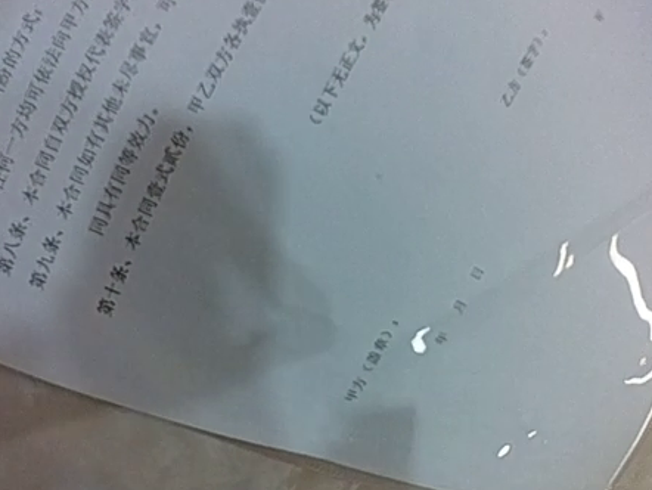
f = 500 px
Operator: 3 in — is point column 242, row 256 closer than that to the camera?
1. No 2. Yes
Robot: 1
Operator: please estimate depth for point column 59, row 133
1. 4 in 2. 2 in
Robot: 1
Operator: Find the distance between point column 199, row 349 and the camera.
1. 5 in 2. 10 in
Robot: 1
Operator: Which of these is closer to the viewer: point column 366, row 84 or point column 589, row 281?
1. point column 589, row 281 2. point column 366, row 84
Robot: 2
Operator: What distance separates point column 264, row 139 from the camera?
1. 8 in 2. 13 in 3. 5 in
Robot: 3
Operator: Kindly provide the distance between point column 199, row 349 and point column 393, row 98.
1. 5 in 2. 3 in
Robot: 2
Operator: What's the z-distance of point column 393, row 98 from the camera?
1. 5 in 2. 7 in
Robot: 1
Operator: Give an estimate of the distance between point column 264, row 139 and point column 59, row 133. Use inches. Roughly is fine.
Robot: 2 in.
